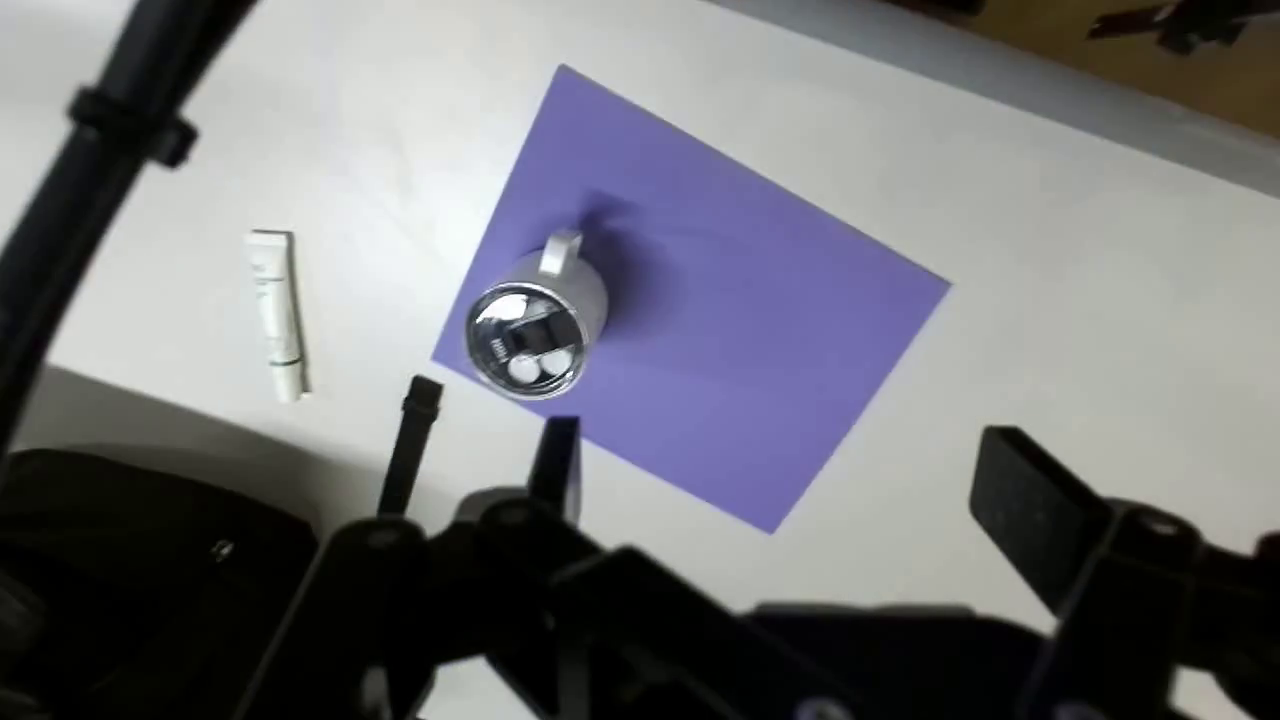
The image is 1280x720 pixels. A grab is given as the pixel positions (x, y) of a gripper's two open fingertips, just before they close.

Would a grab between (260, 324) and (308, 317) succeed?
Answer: Yes

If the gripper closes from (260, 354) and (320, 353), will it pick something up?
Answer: Yes

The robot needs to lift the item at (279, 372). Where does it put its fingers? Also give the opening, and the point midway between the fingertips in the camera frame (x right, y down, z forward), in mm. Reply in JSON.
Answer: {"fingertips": [[257, 320], [311, 321]], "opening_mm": 46, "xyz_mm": [-297, -36, 606]}

